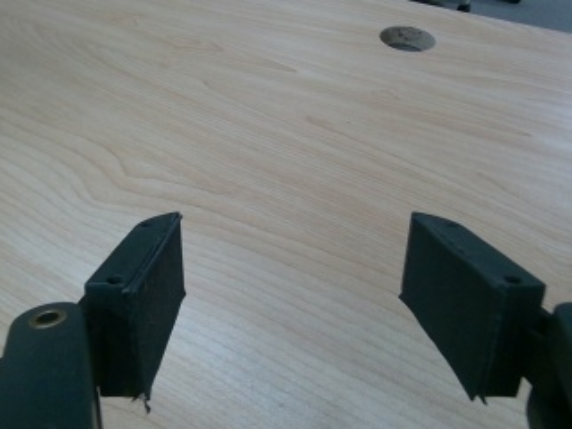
distance camera to the spot at pixel column 183, row 376: 6.3 in
viewer distance to the spot at pixel column 93, row 340: 2.6 in
larger camera distance the spot at pixel column 542, row 265 or the spot at pixel column 279, row 27: The spot at pixel column 279, row 27
measured depth of the spot at pixel column 215, row 218: 8.5 in
direct distance the spot at pixel column 215, row 218–the spot at pixel column 93, row 340: 5.9 in
measured distance the spot at pixel column 183, row 376 to the spot at pixel column 279, row 27: 12.7 in
the spot at pixel column 185, row 249 distance to camera: 7.9 in
